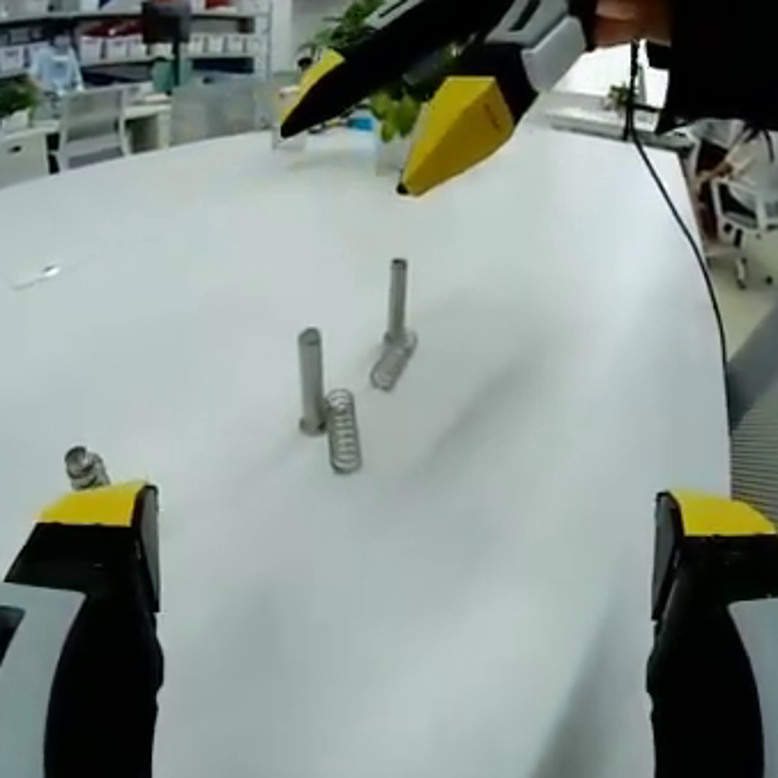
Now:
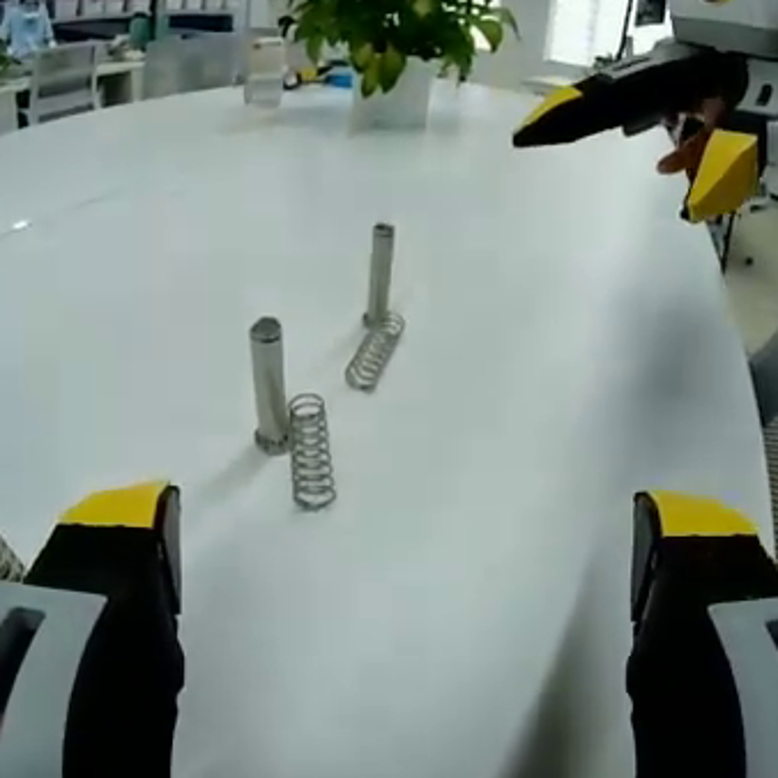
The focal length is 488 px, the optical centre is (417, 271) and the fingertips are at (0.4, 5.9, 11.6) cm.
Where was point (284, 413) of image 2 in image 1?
[322, 403]
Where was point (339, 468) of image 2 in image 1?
[366, 453]
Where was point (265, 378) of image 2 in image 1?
[309, 375]
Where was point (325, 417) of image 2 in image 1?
[354, 410]
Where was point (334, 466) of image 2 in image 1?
[362, 451]
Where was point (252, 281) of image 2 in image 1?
[282, 306]
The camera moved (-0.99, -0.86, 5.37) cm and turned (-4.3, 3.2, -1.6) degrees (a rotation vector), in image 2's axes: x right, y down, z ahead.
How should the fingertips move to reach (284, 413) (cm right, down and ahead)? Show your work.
In image 1: (322, 403)
Lens distortion: small
With the camera's turn undone = (322, 403) rotated by (4.3, -3.2, 1.6) degrees = (292, 363)
Parallax in y = 363 - 413 = -50 px
Pixels from centre = 363 - 271 = 92 px
Depth = (focal length × move down - pixels from centre × move ahead) / parallax = (488 × (-0.86) - 92 × 5.37) / (-50) = (-419.68 - 494.04) / (-50) = -913.72 / (-50) = 18.3 cm
Right of the camera ≈ -5.3 cm
Down from the camera ≈ 5.6 cm
Offset = (right, down, depth) - fingertips = (-5.3, 5.6, 18.3) - (0.4, 5.9, 11.6) = (-5.7, -0.3, 6.7) cm
Between the fingers? no
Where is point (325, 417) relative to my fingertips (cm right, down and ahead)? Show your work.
In image 1: (354, 410)
Lens distortion: small
With the camera's turn undone = (354, 410) rotated by (4.3, -3.2, 1.6) degrees = (324, 370)
Parallax in y = 370 - 417 = -47 px
Pixels from centre = 370 - 271 = 99 px
Depth = (focal length × move down - pixels from centre × move ahead) / parallax = (488 × (-0.86) - 99 × 5.37) / (-47) = (-419.68 - 531.63) / (-47) = -951.31 / (-47) = 20.2 cm
Right of the camera ≈ -4.0 cm
Down from the camera ≈ 6.4 cm
Offset = (right, down, depth) - fingertips = (-4.0, 6.4, 20.2) - (0.4, 5.9, 11.6) = (-4.4, 0.5, 8.6) cm
Between the fingers? no
